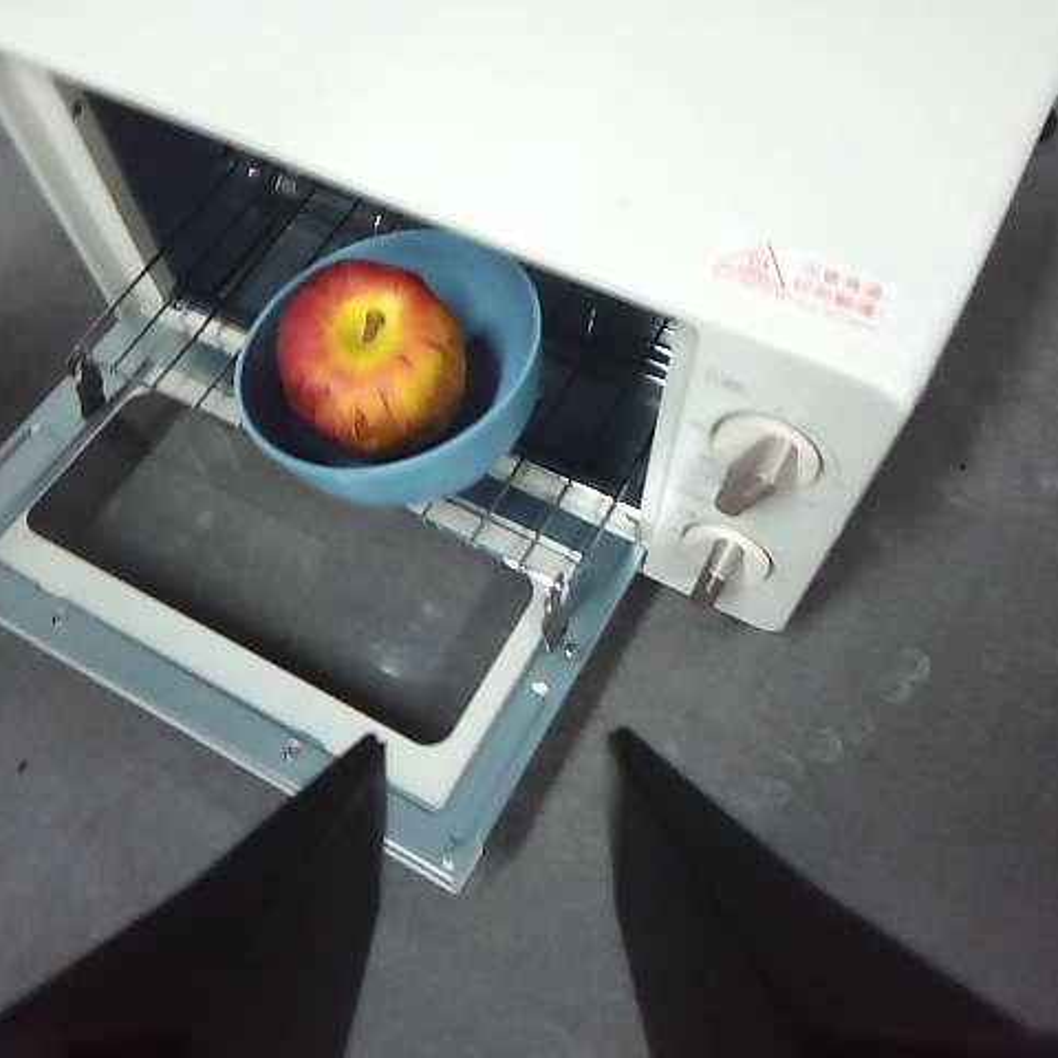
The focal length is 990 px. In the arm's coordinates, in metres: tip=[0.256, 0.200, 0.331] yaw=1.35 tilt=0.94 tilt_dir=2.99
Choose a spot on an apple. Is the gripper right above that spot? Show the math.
Apple: pixel (369, 360)
Going straight down, the gripper lands at: (562, 1029)
Offset right in the picture: about -0.059 m
Offset up in the picture: about 0.200 m
Picture right, in the arm's axes = (cos(yaw), sin(yaw)) = (cos(1.35), sin(1.35)) = (0.219, 0.976)
Picture up, in the arm's axes = (-sin(yaw), cos(yaw)) = (-0.976, 0.219)
Move = offset right * picture right + offset up * picture up = -0.059 * (0.219, 0.976) + 0.200 * (-0.976, 0.219) = (-0.208, -0.014) m
Target = tip + move = (0.256, 0.200) + (-0.208, -0.014) = (0.048, 0.186) m
Distance to move = sqrt((-0.208)^2 + (-0.014)^2) = 0.208 m
Lined up (within 0.02 m)? 0.208 >= 0.02, so no
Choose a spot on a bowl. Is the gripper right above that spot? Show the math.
Bowl: pixel (486, 422)
Going straight down, the gripper lands at: (562, 1029)
Offset right in the picture: about -0.017 m
Offset up in the picture: about 0.172 m
Picture right, in the arm's axes = (cos(yaw), sin(yaw)) = (cos(1.35), sin(1.35)) = (0.219, 0.976)
Picture up, in the arm's axes = (-sin(yaw), cos(yaw)) = (-0.976, 0.219)
Move = offset right * picture right + offset up * picture up = -0.017 * (0.219, 0.976) + 0.172 * (-0.976, 0.219) = (-0.172, 0.021) m
Target = tip + move = (0.256, 0.200) + (-0.172, 0.021) = (0.084, 0.221) m
Distance to move = sqrt((-0.172)^2 + 0.021^2) = 0.173 m
Lined up (within 0.02 m)? 0.173 >= 0.02, so no
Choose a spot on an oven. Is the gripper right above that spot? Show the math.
Oven: pixel (651, 133)
Going straight down, the gripper lands at: (562, 1029)
Offset right in the picture: about 0.041 m
Offset up in the picture: about 0.234 m
Picture right, in the arm's axes = (cos(yaw), sin(yaw)) = (cos(1.35), sin(1.35)) = (0.219, 0.976)
Picture up, in the arm's axes = (-sin(yaw), cos(yaw)) = (-0.976, 0.219)
Move = offset right * picture right + offset up * picture up = 0.041 * (0.219, 0.976) + 0.234 * (-0.976, 0.219) = (-0.219, 0.091) m
Target = tip + move = (0.256, 0.200) + (-0.219, 0.091) = (0.037, 0.291) m
Distance to move = sqrt((-0.219)^2 + 0.091^2) = 0.237 m
Lined up (within 0.02 m)? 0.237 >= 0.02, so no
